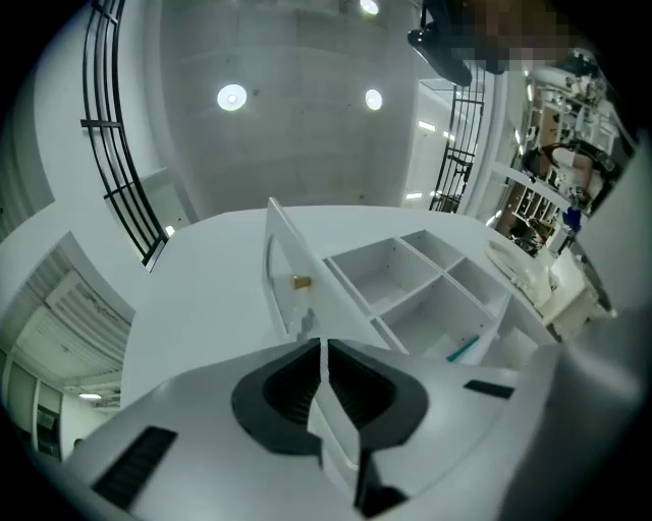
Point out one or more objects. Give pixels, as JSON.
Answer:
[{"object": "door", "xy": [287, 270]}]

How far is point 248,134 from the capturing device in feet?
9.42

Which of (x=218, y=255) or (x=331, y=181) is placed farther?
(x=331, y=181)

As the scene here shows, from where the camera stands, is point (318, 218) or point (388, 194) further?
point (388, 194)

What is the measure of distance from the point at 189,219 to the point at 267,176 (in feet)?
7.42

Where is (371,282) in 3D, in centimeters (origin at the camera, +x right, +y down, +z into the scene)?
(27.0, 11.6, 86.4)

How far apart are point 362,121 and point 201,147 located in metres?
4.42

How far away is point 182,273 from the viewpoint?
3.207ft

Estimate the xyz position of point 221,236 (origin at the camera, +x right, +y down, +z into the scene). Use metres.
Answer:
(-1.037, -0.261, 1.371)

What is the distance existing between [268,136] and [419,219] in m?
4.00

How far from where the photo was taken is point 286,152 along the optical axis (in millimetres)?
3577

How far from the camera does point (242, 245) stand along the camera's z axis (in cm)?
122.0

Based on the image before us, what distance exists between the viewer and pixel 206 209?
3067 mm

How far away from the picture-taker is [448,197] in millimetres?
3792

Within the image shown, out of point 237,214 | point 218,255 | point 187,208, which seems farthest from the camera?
point 187,208

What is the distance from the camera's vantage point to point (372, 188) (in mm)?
4972

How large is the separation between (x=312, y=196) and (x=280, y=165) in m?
1.37

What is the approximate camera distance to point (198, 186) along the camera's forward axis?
2720 millimetres
